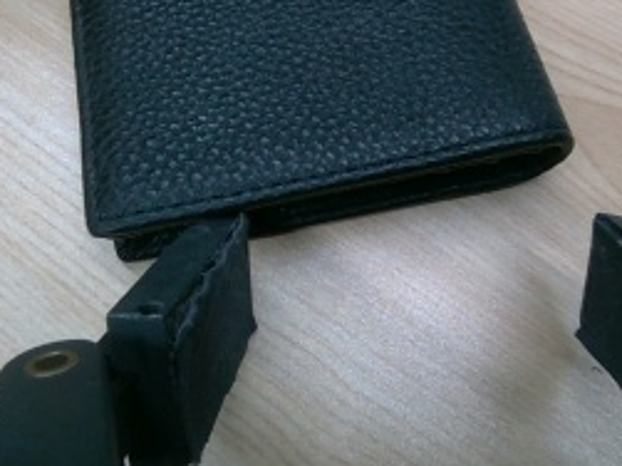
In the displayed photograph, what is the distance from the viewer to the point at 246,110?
104 millimetres

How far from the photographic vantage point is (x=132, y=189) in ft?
0.33

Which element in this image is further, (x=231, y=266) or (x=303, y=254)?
(x=303, y=254)

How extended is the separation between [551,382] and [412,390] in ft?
0.09

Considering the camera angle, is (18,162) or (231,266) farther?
(18,162)

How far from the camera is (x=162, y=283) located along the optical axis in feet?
0.23

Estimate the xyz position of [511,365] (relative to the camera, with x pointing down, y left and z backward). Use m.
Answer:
(0.026, -0.040, -0.104)

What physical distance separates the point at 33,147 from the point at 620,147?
131mm

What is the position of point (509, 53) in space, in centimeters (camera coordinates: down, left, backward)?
(-3.7, -4.0, -10.5)

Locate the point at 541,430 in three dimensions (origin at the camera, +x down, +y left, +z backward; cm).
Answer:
(3.8, -4.4, -10.1)

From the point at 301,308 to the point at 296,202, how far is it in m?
0.02

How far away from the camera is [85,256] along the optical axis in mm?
113

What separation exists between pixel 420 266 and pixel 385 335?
0.02 metres

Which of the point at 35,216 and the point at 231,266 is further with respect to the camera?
the point at 35,216

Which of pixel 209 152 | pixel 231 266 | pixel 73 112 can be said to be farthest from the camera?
pixel 73 112

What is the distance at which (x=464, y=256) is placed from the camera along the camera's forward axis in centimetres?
11.1

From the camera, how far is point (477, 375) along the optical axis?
104 mm

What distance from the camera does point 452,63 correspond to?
0.343ft

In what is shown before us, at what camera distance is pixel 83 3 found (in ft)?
0.38

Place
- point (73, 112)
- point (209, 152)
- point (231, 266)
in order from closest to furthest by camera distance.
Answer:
point (231, 266)
point (209, 152)
point (73, 112)

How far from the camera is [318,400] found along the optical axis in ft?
0.34

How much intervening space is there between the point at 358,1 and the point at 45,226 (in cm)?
7.9
